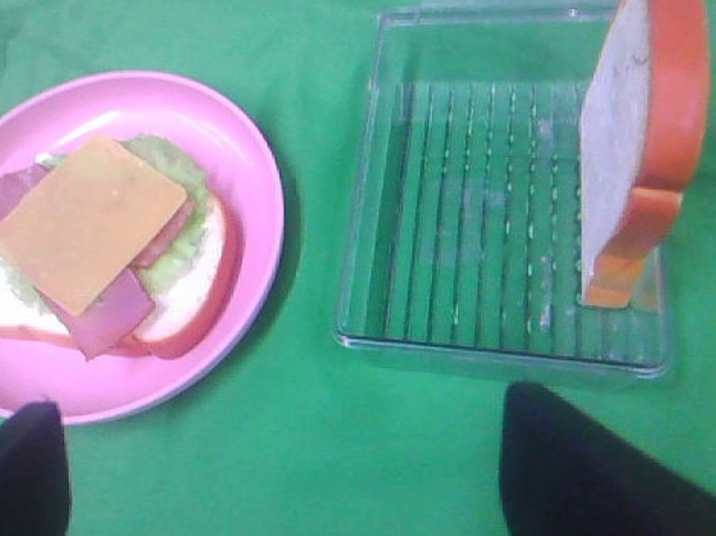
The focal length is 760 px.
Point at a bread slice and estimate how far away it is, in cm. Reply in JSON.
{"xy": [643, 115], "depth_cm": 26.3}
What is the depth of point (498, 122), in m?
0.418
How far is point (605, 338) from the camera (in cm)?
34.9
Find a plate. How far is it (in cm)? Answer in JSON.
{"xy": [2, 374], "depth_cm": 39.7}
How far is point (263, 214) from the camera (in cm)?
40.1
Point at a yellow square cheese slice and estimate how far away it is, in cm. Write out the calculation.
Pixel: (77, 229)
Edges: (29, 278), (142, 160)
Span in the image = √((142 − 29)² + (278 − 160)²) = 163 px
Real span ≈ 8.6 cm
Depth = focal length × real span ÷ span in the image = 760 × 8.6 ÷ 163 = 40.1 cm
